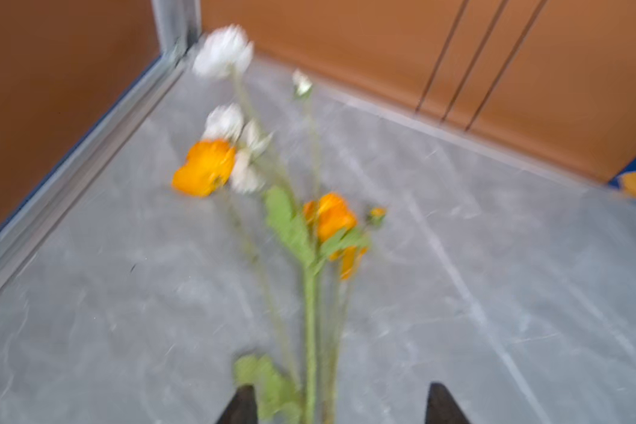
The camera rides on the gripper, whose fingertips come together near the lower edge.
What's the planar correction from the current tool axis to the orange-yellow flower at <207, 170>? Left by 12.9 cm, then down by 7.7 cm
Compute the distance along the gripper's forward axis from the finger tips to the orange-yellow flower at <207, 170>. 27.8 cm
